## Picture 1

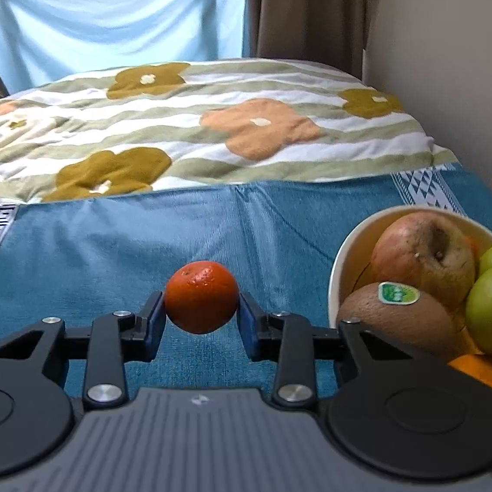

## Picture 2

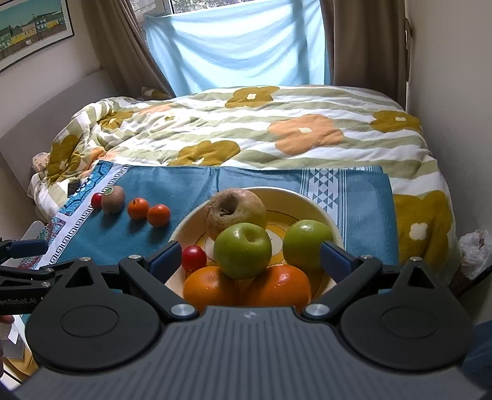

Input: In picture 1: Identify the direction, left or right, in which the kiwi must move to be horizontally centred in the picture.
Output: Left.
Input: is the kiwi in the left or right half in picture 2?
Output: Left.
